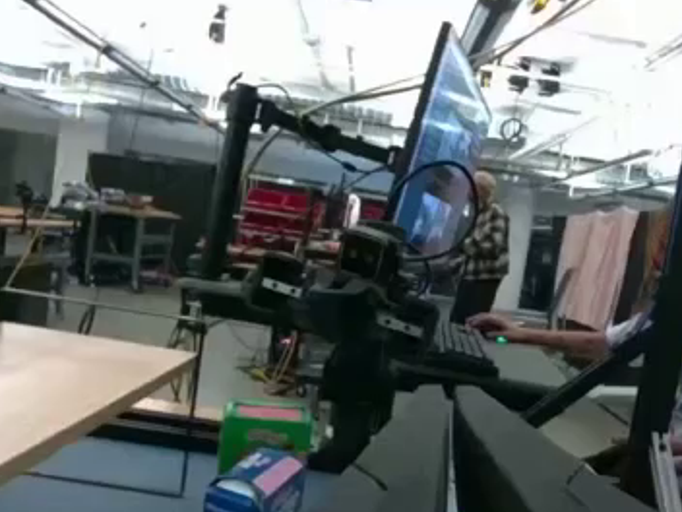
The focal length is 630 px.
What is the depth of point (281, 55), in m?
4.84
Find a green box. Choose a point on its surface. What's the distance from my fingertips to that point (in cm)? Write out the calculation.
Where the fingertips would meet: at (451, 412), depth ≈ 11.0 cm
Green box: at (264, 423), depth ≈ 52.9 cm
Ahead = object depth − fingertip depth = 52.9 − 11.0 = 41.9 cm
Right of the fingertips ≈ -11.8 cm
Down from the fingertips ≈ 8.3 cm
Straight-line distance = √(ahead² + right² + down²) = √(41.9² + (-11.8)² + 8.3²) = 44.3 cm
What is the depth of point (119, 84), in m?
4.91
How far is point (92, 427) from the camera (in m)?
0.41
